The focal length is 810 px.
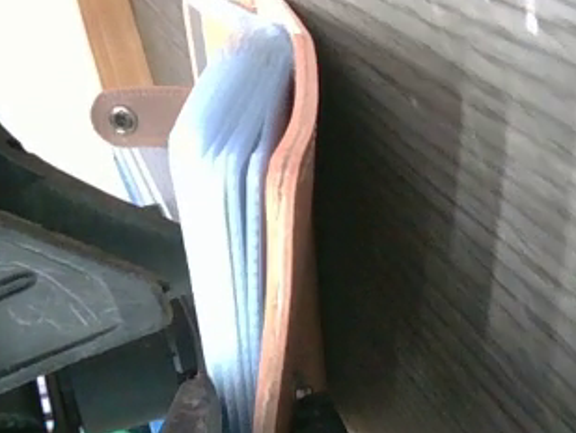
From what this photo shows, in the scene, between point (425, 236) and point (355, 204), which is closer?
point (425, 236)

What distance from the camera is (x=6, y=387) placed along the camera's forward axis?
20.4 cm

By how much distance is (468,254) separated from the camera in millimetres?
113

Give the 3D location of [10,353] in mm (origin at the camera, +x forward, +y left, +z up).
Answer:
(206, 72, -36)

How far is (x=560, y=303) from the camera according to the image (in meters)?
0.093

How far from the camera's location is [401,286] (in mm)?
140

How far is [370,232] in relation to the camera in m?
0.149

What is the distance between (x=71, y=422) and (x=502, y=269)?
29.1 centimetres

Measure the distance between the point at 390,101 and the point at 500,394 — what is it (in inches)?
1.88

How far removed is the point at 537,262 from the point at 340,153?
65mm

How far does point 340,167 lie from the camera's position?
157mm

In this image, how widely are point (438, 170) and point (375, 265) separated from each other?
0.121 ft

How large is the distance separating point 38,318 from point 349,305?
84mm

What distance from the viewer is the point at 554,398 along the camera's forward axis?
0.098 meters

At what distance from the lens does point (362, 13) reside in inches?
5.19

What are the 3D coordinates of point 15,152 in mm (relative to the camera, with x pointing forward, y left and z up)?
(250, 83, 19)

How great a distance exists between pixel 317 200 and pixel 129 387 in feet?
0.724

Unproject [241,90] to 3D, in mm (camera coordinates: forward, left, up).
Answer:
(136, 8, 20)

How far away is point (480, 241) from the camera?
10.9cm

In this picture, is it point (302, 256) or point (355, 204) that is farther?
point (355, 204)
